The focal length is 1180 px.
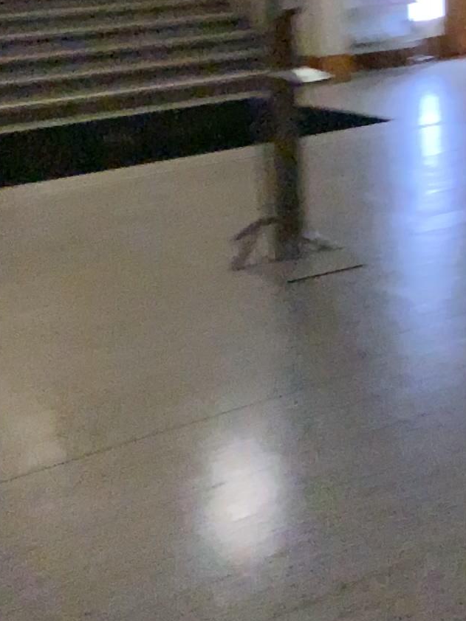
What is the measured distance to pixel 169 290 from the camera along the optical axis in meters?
4.80

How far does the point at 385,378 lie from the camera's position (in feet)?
12.3

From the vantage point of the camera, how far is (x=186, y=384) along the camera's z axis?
12.6ft

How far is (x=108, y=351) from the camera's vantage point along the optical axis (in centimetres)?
418

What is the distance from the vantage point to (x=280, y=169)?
496cm

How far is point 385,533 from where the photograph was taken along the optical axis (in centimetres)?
282

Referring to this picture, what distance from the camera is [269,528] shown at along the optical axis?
2884 mm

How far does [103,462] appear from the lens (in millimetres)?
3312
